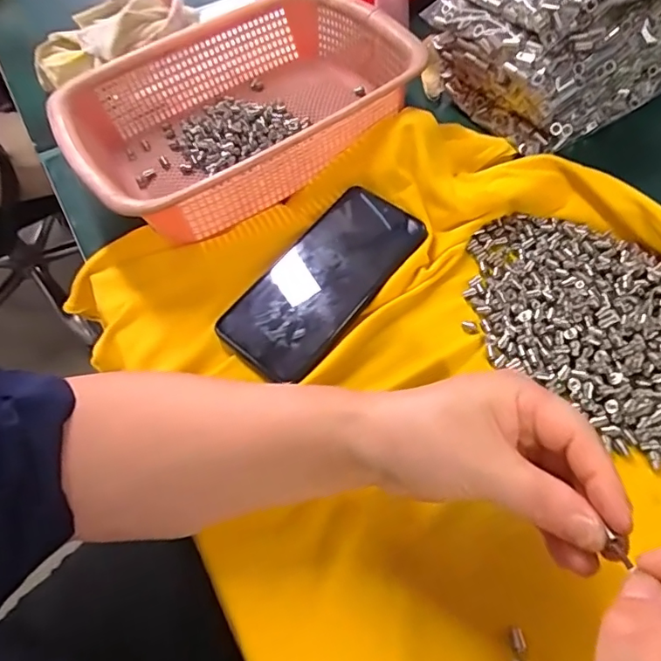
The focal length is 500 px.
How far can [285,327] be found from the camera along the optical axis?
0.357 metres

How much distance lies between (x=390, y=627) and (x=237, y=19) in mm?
516

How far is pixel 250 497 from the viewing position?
0.275m

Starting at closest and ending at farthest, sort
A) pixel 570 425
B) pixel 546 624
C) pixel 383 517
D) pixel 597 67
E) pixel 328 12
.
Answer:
1. pixel 570 425
2. pixel 546 624
3. pixel 383 517
4. pixel 597 67
5. pixel 328 12

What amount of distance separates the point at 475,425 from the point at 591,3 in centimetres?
32.1

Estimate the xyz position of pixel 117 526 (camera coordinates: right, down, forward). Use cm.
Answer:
(-10.9, 10.0, 28.6)

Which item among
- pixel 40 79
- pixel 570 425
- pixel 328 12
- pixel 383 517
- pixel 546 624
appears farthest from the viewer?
pixel 40 79

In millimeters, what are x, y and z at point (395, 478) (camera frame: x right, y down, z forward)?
(31, 66, 233)

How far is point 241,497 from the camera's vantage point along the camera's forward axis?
27.5 centimetres

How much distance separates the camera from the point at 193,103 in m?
0.517

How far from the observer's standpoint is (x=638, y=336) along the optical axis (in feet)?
1.012

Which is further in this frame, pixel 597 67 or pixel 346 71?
pixel 346 71

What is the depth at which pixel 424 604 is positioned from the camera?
0.272 meters

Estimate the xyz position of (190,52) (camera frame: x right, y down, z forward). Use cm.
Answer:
(-13.4, -26.9, 47.3)

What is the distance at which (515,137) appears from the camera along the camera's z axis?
415mm

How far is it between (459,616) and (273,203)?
31.4 cm

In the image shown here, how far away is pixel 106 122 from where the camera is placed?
478mm

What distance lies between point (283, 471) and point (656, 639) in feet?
0.536

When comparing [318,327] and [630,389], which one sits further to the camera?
[318,327]

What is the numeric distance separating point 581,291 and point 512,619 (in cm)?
20.2

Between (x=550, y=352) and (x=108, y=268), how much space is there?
344mm

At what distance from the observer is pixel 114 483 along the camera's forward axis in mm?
273

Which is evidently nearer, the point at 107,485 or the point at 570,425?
the point at 570,425
